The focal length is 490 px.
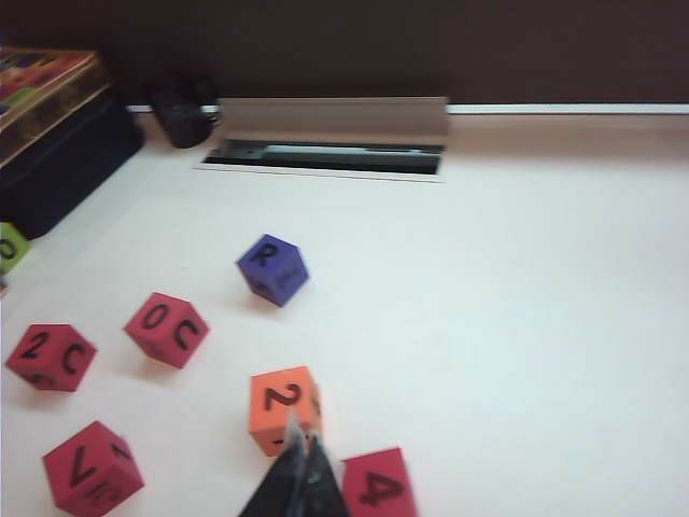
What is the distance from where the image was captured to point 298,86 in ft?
2.471

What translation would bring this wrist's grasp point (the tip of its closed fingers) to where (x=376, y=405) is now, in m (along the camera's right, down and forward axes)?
(0.032, 0.096, 0.342)

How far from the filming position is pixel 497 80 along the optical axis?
25.66 inches

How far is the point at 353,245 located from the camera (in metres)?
0.582

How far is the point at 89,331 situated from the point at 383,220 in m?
0.366

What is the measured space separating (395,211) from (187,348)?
289 mm

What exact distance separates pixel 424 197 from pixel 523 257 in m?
0.152

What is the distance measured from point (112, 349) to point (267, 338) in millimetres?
178

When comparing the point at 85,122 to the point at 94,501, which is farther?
the point at 85,122

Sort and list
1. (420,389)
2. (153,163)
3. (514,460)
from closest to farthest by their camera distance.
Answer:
(514,460), (420,389), (153,163)

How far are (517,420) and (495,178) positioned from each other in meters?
0.317

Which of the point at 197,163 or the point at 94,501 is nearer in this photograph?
the point at 94,501

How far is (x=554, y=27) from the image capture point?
0.578m

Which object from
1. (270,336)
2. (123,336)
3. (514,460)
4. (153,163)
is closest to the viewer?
(514,460)

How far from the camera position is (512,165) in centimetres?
62.8

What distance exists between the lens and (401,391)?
443mm

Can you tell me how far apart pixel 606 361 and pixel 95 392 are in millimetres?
492

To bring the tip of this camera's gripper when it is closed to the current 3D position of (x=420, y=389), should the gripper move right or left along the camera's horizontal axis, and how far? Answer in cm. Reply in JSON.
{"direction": "right", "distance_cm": 7.2}

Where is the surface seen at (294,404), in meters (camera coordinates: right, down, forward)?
(-0.046, 0.120, 0.397)

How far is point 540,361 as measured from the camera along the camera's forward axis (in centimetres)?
43.8

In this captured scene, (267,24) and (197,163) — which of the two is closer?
(267,24)

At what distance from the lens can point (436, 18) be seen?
2.001ft

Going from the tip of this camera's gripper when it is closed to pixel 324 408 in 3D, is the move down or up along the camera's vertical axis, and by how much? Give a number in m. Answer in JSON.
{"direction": "down", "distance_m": 0.101}

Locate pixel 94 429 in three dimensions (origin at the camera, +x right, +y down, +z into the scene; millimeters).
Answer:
(-217, 146, 417)

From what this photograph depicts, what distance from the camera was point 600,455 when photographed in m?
0.376

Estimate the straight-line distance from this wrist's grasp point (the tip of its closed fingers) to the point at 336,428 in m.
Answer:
0.353

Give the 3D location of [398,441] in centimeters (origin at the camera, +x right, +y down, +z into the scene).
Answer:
(4.0, 15.5, 41.2)
